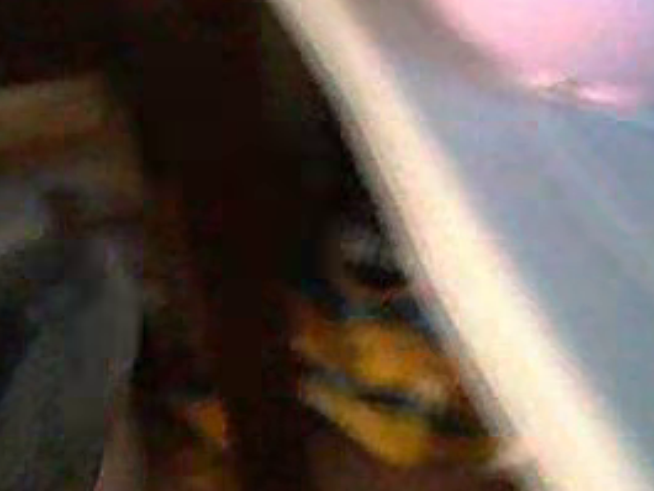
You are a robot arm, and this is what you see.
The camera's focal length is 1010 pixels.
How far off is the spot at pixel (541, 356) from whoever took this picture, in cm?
20.4
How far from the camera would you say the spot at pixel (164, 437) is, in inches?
39.9
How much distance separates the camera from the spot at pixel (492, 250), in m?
0.227
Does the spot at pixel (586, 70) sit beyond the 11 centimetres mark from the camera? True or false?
true
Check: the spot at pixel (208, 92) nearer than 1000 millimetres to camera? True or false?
true
